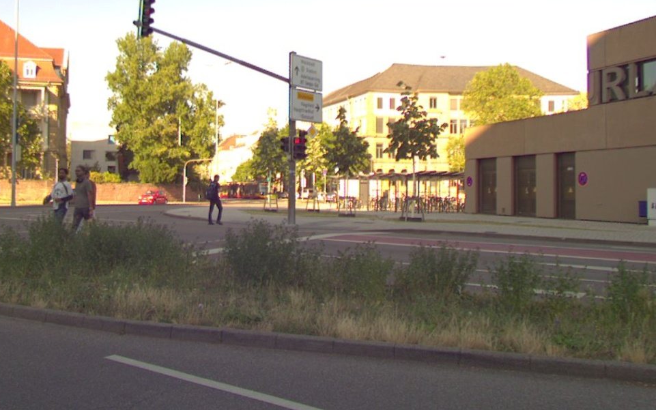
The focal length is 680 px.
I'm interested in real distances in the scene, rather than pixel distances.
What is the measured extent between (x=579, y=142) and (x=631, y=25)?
16.5 feet

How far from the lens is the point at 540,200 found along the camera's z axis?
107 feet

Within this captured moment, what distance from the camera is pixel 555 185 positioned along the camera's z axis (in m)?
31.7

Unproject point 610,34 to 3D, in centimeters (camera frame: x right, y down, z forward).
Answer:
(1102, -662, 2854)

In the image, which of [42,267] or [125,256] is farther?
[125,256]

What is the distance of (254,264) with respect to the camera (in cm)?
858

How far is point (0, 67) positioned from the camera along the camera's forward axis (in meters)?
71.1

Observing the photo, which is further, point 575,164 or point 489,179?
point 489,179

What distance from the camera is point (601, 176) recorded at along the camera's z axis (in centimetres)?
2922

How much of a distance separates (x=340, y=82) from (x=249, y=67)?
13.9 feet

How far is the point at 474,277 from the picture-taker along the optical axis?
29.7 ft

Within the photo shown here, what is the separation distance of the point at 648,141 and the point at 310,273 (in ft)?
71.8

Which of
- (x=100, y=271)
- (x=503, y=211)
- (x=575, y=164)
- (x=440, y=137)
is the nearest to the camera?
(x=100, y=271)

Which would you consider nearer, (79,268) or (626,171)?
(79,268)

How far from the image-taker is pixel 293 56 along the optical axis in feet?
79.4

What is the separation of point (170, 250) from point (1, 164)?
70.6 metres

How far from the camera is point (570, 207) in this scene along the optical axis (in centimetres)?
3152

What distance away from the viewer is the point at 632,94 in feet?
90.4

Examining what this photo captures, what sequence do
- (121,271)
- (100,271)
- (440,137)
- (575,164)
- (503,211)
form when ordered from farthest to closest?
(503,211) > (575,164) > (440,137) > (100,271) > (121,271)

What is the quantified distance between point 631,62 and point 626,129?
250 cm

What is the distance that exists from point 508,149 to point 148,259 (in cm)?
2771

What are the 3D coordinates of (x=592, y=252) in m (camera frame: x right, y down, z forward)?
(5.55, 0.95, 15.63)

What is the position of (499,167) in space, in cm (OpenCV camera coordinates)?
(835, -187, 3557)
